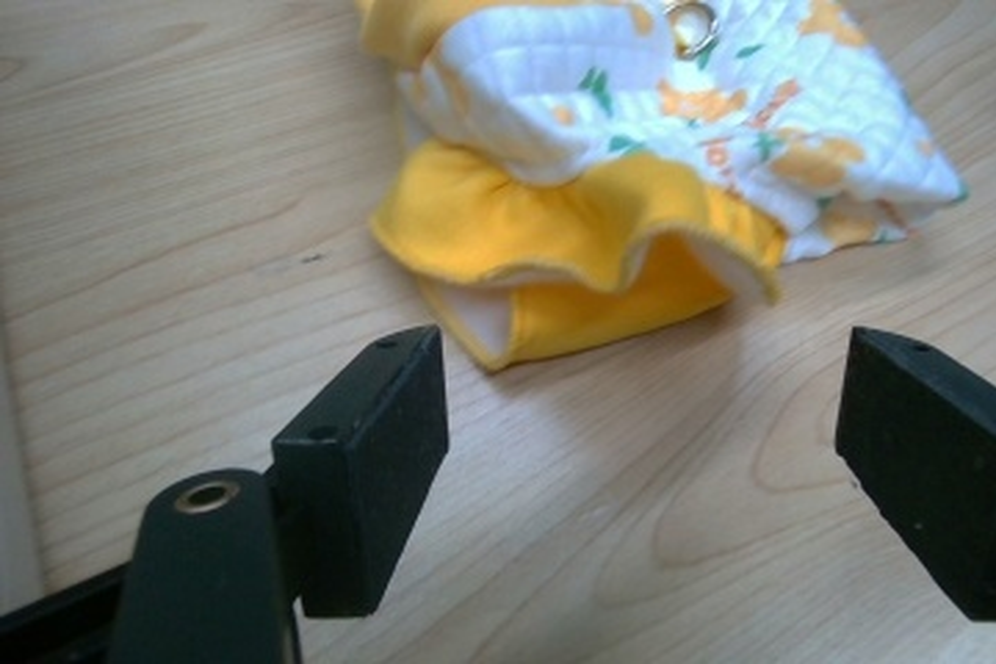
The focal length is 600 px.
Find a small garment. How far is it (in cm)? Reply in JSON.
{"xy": [629, 172], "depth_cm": 11.8}
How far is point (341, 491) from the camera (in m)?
0.066
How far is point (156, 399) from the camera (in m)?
0.130
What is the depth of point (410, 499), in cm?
8.4
